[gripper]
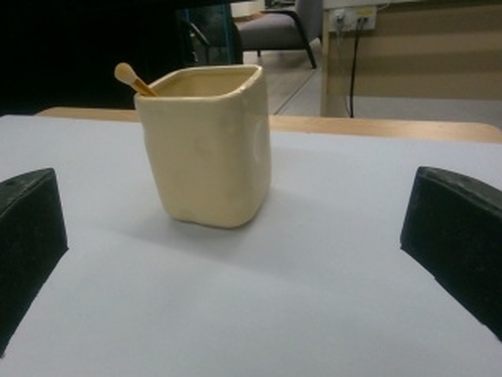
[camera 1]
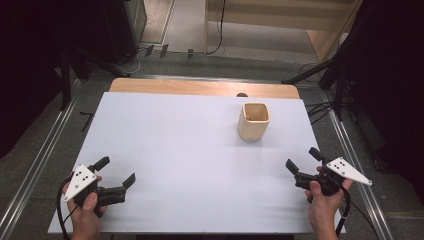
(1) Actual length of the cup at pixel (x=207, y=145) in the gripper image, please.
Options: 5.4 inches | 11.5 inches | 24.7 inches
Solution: 5.4 inches
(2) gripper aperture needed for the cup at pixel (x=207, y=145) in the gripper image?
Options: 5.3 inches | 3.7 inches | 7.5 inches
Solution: 3.7 inches
